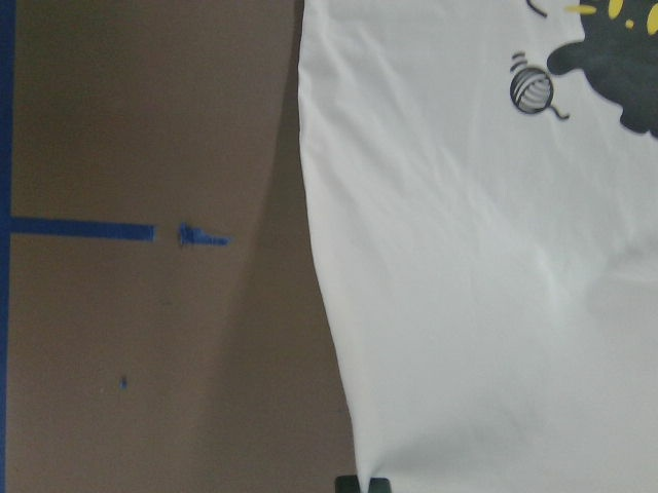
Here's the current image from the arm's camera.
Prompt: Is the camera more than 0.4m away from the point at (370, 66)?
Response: No

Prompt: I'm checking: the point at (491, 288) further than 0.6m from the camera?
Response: No

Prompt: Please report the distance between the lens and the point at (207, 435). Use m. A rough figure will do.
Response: 0.32m

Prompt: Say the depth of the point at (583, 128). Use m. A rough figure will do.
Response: 0.33m

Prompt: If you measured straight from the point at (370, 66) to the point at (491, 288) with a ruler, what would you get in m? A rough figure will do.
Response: 0.17m

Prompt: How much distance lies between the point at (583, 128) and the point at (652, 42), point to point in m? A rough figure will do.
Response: 0.08m

